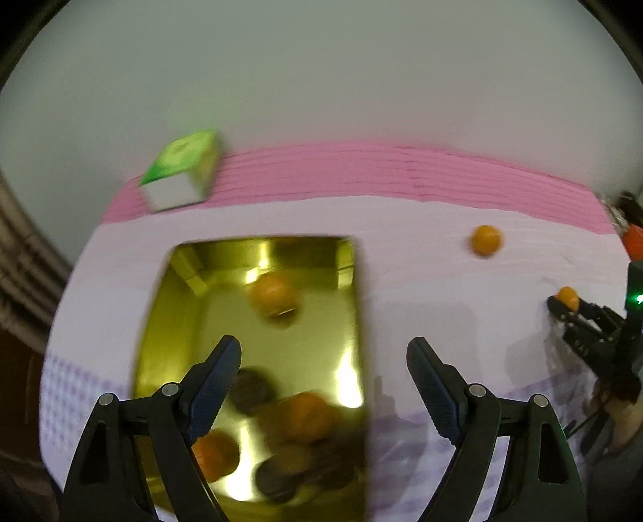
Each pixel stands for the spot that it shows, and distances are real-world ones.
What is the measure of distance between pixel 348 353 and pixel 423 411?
8.0 cm

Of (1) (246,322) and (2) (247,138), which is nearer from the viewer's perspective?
(1) (246,322)

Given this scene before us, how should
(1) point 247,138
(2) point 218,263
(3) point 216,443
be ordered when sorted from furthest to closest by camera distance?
(1) point 247,138
(2) point 218,263
(3) point 216,443

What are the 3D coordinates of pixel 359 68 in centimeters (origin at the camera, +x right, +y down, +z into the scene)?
(5.5, -28.7, 28.2)

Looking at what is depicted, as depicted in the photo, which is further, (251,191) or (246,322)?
(251,191)

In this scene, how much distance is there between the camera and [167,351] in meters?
0.187

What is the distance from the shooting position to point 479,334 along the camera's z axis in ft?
0.624

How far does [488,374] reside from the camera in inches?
6.55

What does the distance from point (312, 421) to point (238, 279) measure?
0.502 ft

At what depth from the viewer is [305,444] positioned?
13.0 centimetres

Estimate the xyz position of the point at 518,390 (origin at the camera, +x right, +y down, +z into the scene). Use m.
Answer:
(0.183, 0.117, 0.150)

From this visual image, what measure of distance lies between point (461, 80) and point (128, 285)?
22.31 inches

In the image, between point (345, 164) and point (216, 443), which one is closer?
point (216, 443)

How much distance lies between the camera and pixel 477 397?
62mm

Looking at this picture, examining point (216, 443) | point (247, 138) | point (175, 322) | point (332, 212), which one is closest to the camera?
point (216, 443)

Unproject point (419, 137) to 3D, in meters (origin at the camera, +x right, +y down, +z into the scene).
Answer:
(0.169, -0.216, 0.369)

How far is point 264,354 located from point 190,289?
0.356 ft

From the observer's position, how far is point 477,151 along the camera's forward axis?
370mm

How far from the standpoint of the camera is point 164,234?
0.947 ft

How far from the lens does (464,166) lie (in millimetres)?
346

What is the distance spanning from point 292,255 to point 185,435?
187 mm

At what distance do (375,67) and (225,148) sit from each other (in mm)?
286

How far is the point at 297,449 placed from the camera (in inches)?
4.83
